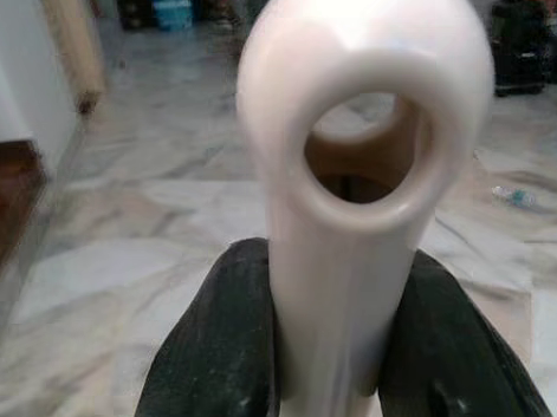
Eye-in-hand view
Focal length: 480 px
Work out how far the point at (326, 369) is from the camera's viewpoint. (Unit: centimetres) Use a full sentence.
The point at (326, 369) is at a depth of 7.5 cm.
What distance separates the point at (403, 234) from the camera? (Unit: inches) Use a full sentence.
The z-distance from the camera to the point at (403, 234) is 2.4 in.
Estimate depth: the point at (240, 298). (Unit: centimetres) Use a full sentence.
From where the picture was taken, the point at (240, 298) is about 7.1 cm away.
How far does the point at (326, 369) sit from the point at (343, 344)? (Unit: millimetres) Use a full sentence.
A string stretched from the point at (343, 344) to the point at (326, 369) would measure 7 mm.
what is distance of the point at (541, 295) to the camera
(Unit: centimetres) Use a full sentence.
In camera coordinates, the point at (541, 295) has a depth of 109.4 cm.
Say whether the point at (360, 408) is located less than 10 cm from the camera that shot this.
Yes
